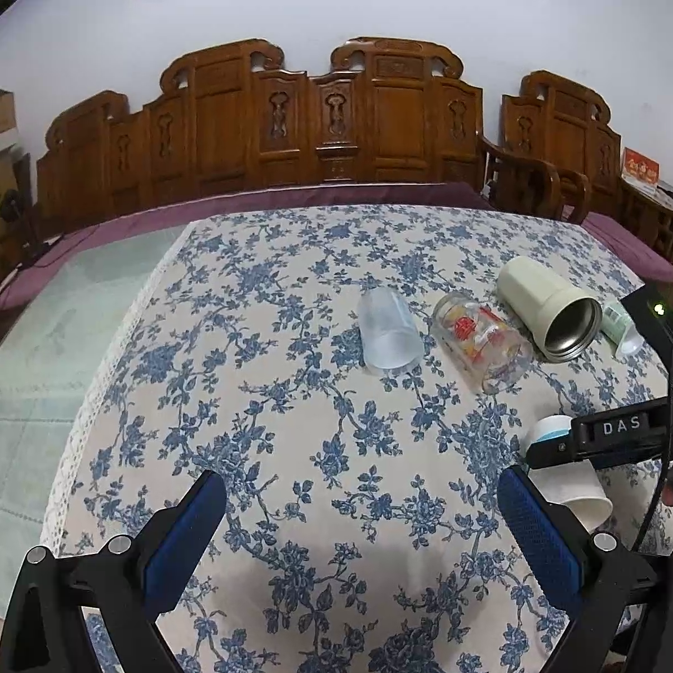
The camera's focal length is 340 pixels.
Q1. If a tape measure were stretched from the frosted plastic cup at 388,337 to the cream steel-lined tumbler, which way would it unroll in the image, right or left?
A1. Right

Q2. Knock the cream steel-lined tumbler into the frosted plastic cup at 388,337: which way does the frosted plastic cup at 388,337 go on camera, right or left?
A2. Left

